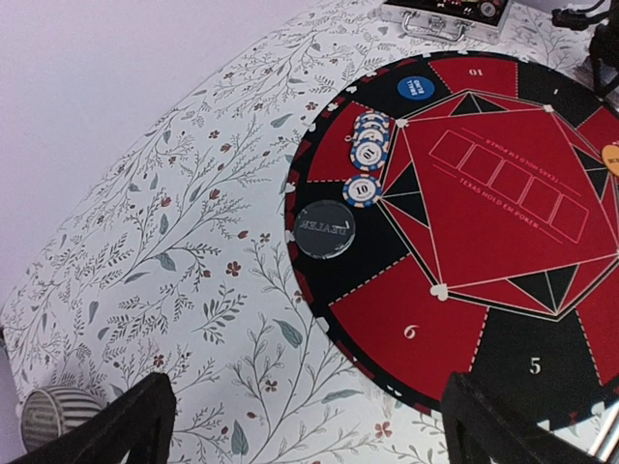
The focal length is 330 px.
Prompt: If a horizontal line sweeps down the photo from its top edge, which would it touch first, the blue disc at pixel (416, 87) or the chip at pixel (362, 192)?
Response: the blue disc

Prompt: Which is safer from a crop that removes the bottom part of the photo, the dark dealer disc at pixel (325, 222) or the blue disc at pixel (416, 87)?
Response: the blue disc

